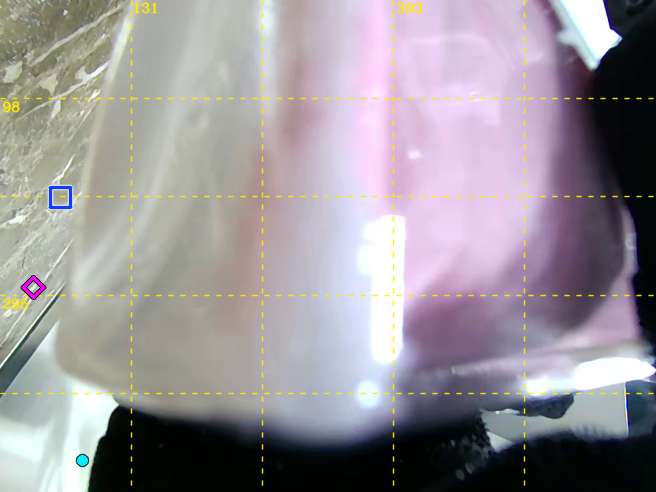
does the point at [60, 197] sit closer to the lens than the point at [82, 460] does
Yes

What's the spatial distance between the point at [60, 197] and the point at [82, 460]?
Roughly 357 mm

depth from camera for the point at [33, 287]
Roughly 407 mm

